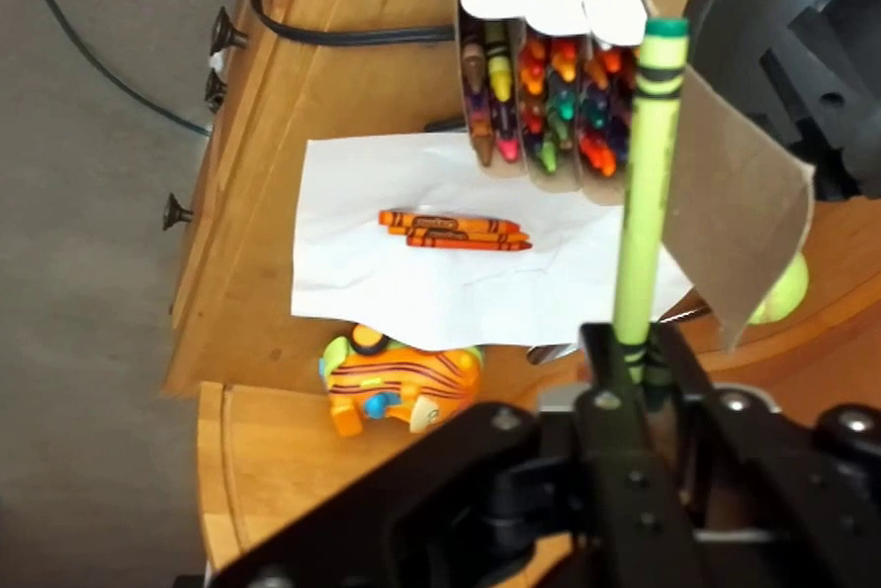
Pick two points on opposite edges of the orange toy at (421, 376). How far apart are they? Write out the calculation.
Actual size ~ 11.5 cm
Endpoints: (325, 382), (480, 373)
Size in the image = sqrt((480 - 325)**2 + (382 - 373)**2) = 155 px
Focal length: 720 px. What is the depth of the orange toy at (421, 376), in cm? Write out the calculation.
Distance = focal length * actual size / size in the image = 720 * 11.5 / 155 = 53.4 cm
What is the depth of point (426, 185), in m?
0.41
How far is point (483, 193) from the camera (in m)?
0.43
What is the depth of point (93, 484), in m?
2.67
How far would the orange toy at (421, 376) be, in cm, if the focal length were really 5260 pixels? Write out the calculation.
Distance = focal length * actual size / size in the image = 5260 * 11.5 / 155 = 390.3 cm
